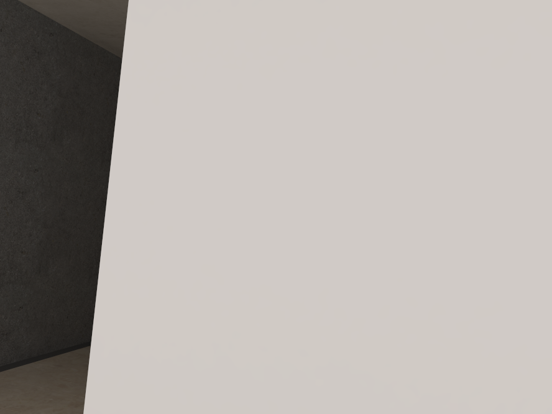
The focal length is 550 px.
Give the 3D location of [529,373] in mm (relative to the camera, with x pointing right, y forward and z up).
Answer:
(629, 1387, -415)

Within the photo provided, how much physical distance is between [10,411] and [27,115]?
6.49 feet

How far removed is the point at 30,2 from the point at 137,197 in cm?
265

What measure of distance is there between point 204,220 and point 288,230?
26 centimetres

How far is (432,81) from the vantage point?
150cm

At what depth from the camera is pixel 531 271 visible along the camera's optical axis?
4.59 feet

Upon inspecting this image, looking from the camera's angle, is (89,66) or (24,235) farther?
(89,66)

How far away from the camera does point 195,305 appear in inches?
65.4

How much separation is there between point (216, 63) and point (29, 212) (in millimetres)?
2789

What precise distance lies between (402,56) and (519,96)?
1.05 ft

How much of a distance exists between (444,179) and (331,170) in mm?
305

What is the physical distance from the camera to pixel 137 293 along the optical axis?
172 cm

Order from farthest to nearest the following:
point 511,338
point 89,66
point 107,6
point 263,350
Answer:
point 89,66 → point 107,6 → point 263,350 → point 511,338

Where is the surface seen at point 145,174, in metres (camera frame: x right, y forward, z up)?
(-0.41, 1.74, 0.10)

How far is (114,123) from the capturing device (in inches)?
190

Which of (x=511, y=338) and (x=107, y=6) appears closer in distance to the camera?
(x=511, y=338)

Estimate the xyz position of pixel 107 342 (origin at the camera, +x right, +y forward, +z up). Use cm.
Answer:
(-54, 174, -43)

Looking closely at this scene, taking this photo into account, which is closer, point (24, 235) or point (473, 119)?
point (473, 119)

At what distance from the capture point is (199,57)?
171 cm

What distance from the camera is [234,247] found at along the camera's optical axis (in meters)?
1.64

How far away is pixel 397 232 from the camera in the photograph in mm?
1500

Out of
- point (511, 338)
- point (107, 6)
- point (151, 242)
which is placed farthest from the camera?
point (107, 6)

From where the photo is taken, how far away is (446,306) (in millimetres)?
1453
